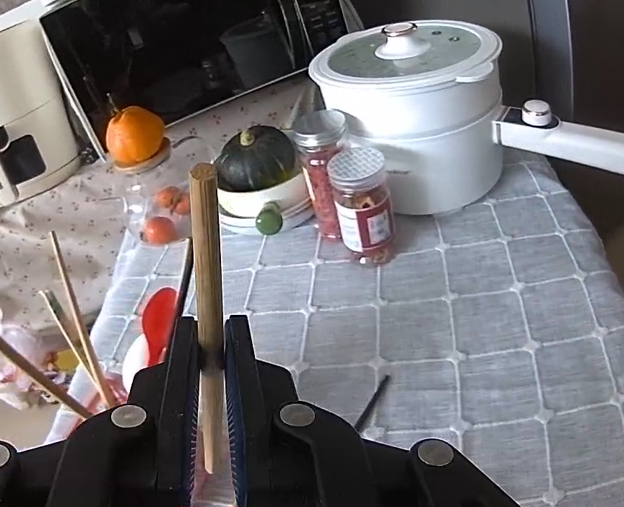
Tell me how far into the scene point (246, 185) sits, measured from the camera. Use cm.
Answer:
About 53.8 centimetres
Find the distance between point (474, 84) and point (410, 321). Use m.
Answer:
About 0.242 metres
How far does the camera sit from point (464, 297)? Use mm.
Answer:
About 423 millimetres
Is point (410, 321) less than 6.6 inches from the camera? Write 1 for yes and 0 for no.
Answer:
0
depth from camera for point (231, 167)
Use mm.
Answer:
About 543 millimetres
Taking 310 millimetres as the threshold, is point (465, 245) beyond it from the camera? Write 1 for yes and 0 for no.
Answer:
1
